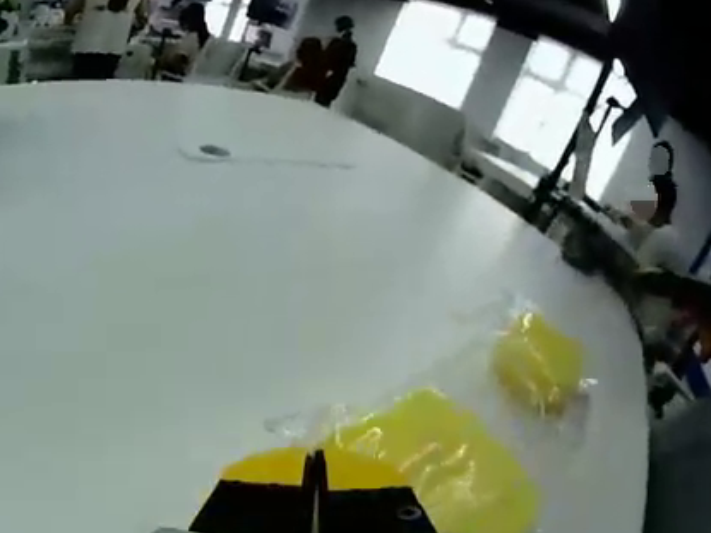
- Work out how far the surface at (225, 65) is from the camera's viewpoint. A rough figure will do.
- The range from the camera to the surface at (225, 65) is 220 centimeters.
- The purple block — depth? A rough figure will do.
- I don't see any purple block in this image.
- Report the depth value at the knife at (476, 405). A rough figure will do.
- I'd need a view that shows the knife, and this one doesn't.
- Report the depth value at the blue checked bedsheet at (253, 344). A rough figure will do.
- There isn't a blue checked bedsheet in this view.
- From this vantage point, how far off is the surface at (143, 381)? A rough figure will do.
- The distance between the lens and the surface at (143, 381) is 14 centimeters.
